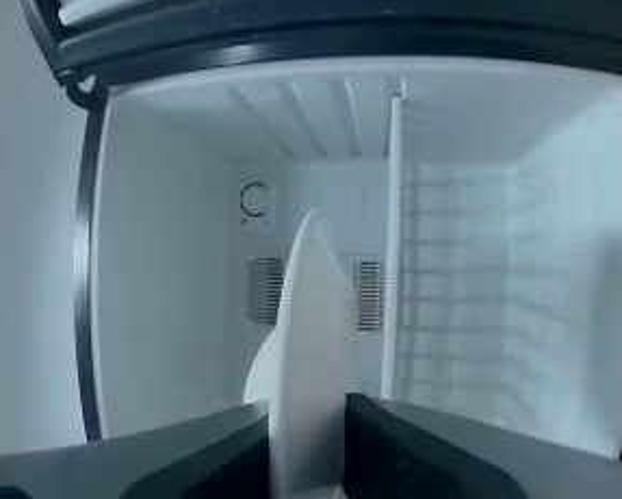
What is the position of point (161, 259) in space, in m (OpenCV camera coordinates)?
(-0.152, 0.010, 0.320)

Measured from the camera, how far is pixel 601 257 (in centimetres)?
21.1

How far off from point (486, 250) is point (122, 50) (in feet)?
1.360

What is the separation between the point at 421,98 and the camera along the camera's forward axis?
23.0 cm

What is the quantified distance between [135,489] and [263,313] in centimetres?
38.2

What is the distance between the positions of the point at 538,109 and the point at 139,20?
0.975 feet

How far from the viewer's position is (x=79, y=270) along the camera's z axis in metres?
0.245

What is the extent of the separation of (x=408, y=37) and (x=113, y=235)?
271 mm

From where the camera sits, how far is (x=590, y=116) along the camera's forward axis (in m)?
0.202

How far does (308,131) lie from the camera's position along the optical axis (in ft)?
1.024

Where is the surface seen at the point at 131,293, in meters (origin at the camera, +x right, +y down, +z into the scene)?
(-0.166, 0.041, 0.282)

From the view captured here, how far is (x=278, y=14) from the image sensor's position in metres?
0.158

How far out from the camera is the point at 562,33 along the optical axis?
137 millimetres

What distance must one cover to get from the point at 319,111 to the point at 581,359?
1.049ft

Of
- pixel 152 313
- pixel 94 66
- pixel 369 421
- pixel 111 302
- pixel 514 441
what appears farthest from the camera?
pixel 152 313

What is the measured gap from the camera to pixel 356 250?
402 millimetres

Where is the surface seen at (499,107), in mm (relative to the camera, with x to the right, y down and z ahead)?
(151, -114, 227)

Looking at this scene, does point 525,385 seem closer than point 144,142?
No

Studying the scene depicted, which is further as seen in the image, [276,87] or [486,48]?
[276,87]

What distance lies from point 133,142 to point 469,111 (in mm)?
294

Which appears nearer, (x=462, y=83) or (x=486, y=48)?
(x=486, y=48)

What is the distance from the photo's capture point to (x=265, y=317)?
42.8 centimetres

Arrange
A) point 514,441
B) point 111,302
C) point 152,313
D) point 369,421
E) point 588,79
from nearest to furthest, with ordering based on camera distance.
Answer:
point 514,441 → point 369,421 → point 588,79 → point 111,302 → point 152,313
